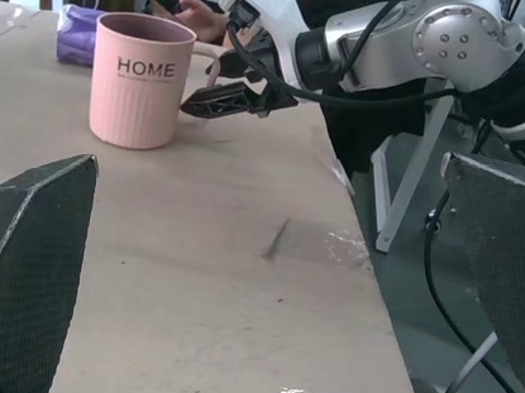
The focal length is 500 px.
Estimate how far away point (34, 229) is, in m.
0.072
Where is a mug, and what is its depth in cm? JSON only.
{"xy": [143, 51], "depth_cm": 37.6}
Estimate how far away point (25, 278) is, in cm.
6.9
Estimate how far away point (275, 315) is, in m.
0.292
